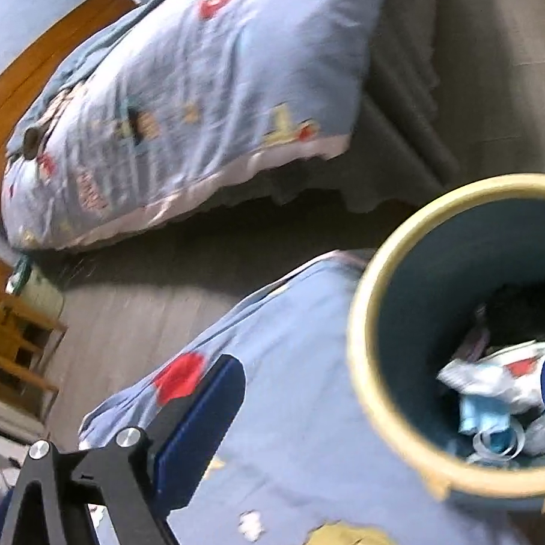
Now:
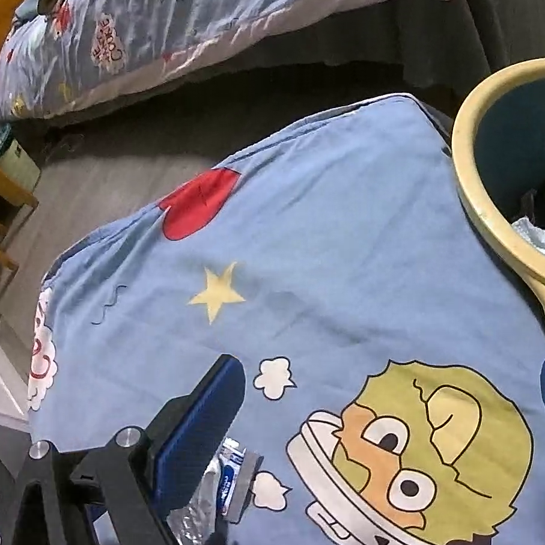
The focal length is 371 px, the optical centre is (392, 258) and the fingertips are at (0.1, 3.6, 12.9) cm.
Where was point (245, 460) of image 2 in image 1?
out of view
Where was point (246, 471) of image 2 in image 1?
out of view
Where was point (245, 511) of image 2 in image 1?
out of view
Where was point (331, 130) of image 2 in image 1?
[266, 312]
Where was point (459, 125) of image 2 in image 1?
[355, 314]
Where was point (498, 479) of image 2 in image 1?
out of view
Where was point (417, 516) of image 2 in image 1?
out of view
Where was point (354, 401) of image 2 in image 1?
out of view
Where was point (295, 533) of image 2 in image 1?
out of view
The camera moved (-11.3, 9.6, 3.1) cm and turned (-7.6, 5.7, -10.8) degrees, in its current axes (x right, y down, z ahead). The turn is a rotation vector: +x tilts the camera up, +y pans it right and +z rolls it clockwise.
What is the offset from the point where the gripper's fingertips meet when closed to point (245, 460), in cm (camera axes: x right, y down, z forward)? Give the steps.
Same point in image 1: out of view, so can't triangulate
Estimated depth ≈ 20.0 cm
Right of the camera ≈ -9.5 cm
Down from the camera ≈ 13.1 cm
From the fingertips = (right, down, depth) − fingertips = (-9.5, 13.1, 20.0) − (0.1, 3.6, 12.9) = (-9.6, 9.5, 7.1) cm
Would closing now pinch that exact spot? no
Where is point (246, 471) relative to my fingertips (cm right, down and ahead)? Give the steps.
Same point in image 1: out of view, so can't triangulate
Estimated depth ≈ 19.8 cm
Right of the camera ≈ -9.5 cm
Down from the camera ≈ 13.9 cm
From the fingertips = (right, down, depth) − fingertips = (-9.5, 13.9, 19.8) − (0.1, 3.6, 12.9) = (-9.6, 10.3, 6.9) cm
Would closing now pinch that exact spot? no
